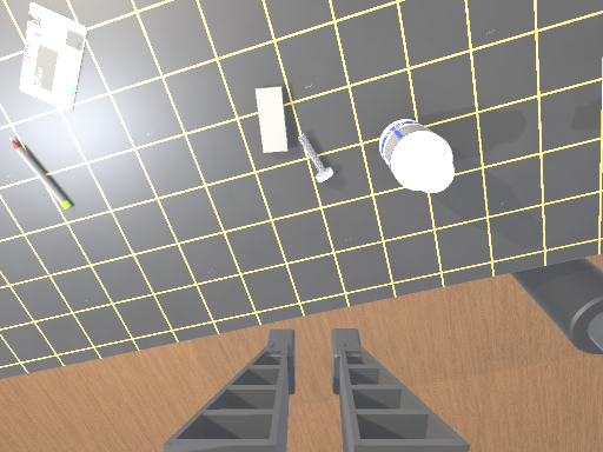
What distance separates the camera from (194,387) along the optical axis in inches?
65.78

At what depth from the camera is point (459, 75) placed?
0.371m

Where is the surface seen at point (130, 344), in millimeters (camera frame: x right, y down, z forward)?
(-233, 161, 521)

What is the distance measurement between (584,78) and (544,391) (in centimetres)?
166.4

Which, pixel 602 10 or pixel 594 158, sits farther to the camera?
pixel 594 158

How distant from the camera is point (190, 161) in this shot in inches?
16.35

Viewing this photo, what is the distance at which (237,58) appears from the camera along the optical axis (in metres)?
0.372

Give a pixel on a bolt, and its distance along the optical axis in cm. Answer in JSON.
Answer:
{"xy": [316, 160], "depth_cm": 39.7}

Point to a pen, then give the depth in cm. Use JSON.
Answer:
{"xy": [40, 174], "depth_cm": 42.1}

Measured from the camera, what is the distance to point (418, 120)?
0.389 m

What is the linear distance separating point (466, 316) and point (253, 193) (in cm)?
130.1

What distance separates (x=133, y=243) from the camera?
0.458m

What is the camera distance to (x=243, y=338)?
155.1 cm

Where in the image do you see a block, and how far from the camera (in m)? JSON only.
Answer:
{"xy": [272, 119], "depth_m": 0.381}

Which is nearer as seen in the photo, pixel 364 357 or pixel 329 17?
pixel 364 357

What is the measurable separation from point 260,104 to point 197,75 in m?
0.070

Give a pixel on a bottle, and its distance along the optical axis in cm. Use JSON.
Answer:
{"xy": [417, 157], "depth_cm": 30.2}

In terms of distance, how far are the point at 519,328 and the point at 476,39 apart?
4.696 ft

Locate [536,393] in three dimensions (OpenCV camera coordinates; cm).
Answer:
(98.4, 70.3, 160.9)

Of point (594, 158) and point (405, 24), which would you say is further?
point (594, 158)

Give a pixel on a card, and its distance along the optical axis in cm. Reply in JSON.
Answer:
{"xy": [52, 57], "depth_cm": 37.7}

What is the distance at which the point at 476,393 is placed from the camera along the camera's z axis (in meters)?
1.622
